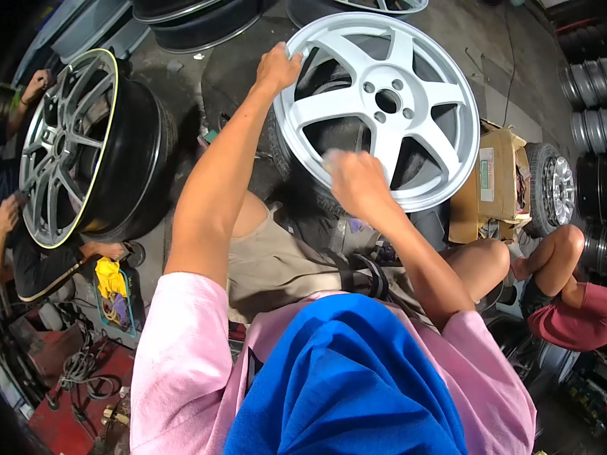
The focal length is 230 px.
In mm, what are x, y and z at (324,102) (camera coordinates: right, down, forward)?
(34, -224, 373)

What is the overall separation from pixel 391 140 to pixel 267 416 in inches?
17.33

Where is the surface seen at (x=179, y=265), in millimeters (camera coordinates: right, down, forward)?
(-118, 34, 196)

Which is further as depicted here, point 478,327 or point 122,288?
point 122,288

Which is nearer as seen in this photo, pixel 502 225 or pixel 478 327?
pixel 478 327

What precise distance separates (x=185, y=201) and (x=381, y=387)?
0.849 feet

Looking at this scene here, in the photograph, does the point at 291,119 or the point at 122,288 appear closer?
the point at 291,119

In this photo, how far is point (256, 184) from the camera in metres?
0.732

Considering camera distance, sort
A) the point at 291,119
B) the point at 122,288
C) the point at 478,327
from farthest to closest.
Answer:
the point at 122,288, the point at 291,119, the point at 478,327

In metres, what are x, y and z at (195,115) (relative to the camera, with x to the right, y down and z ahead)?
(-0.388, -0.395, 0.691)

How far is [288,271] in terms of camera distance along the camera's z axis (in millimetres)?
403

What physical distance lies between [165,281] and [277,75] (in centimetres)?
32.2

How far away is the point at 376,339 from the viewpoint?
0.776ft

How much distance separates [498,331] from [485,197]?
80.8 cm

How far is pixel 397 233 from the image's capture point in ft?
0.954

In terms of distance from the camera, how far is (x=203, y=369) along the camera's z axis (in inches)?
5.84

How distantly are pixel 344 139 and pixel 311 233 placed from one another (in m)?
0.331

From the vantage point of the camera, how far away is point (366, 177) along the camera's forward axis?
29.9cm

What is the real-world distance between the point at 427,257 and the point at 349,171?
16.0 cm

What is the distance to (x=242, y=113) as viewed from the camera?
283mm

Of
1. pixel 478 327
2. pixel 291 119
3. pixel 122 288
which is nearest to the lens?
pixel 478 327

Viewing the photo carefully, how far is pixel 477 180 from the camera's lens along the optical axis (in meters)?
0.640

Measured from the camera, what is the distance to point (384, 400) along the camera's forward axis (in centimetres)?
12.8
